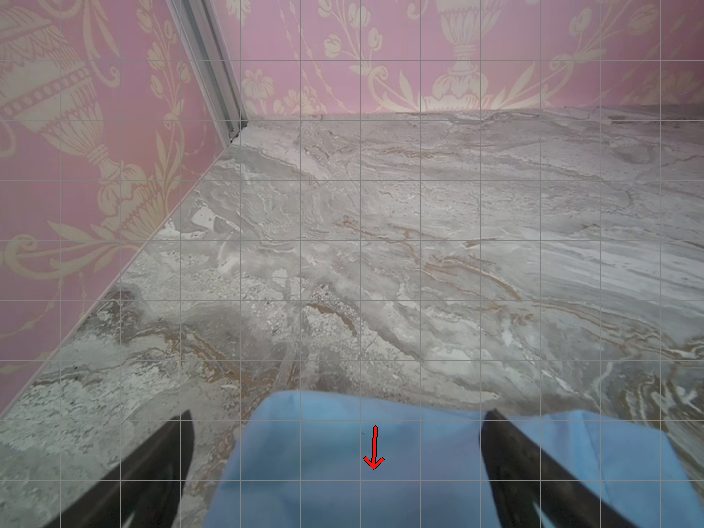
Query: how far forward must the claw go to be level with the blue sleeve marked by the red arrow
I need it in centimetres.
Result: 1.0 cm
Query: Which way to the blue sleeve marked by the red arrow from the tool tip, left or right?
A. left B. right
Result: B
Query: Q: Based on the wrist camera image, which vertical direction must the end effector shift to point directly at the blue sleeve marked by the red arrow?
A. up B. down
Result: B
